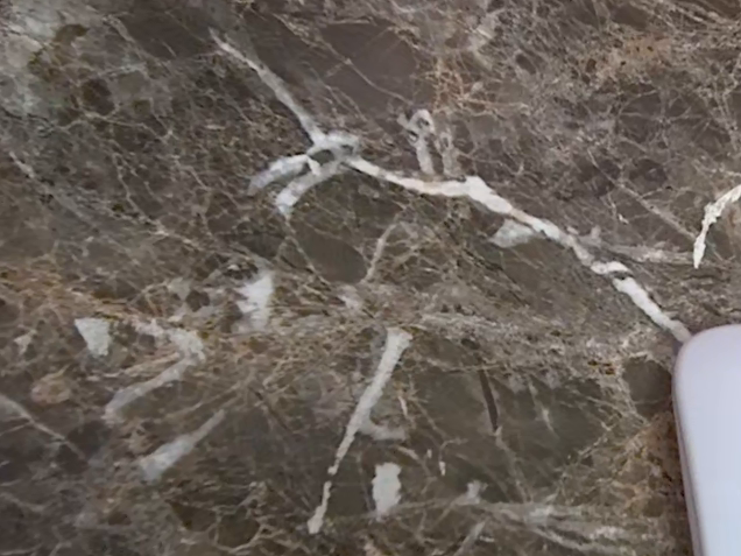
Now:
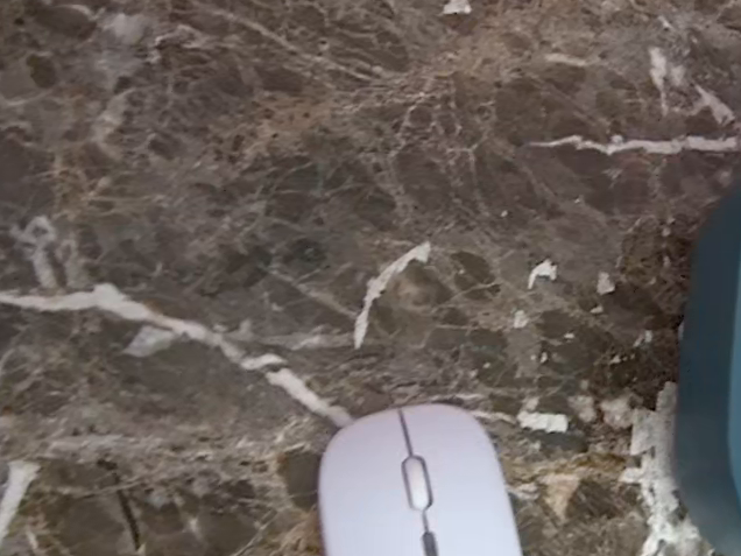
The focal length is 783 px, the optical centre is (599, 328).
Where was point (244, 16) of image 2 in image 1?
out of view
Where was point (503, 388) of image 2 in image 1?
out of view
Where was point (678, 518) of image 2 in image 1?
out of view
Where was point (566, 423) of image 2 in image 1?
out of view
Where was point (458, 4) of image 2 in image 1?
out of view
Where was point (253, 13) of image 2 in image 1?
out of view
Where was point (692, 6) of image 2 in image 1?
out of view
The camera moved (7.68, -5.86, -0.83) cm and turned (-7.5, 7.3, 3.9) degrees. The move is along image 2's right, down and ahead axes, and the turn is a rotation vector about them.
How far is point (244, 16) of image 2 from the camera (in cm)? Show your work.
In image 1: out of view, so can't triangulate
Depth ≈ 26.8 cm
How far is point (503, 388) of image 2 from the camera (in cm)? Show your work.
In image 1: out of view, so can't triangulate
Depth ≈ 27.5 cm
